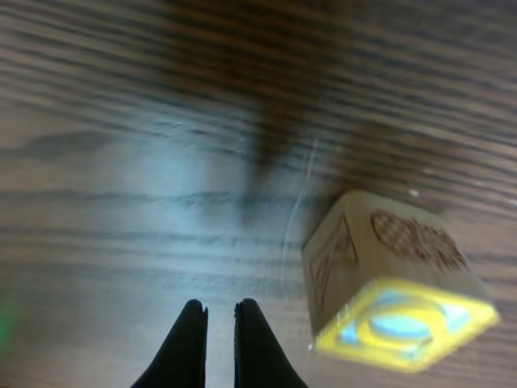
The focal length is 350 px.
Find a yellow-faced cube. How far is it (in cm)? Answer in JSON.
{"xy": [402, 306], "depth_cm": 7.4}
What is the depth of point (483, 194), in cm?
9.1
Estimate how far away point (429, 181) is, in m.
0.090
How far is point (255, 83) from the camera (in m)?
0.078
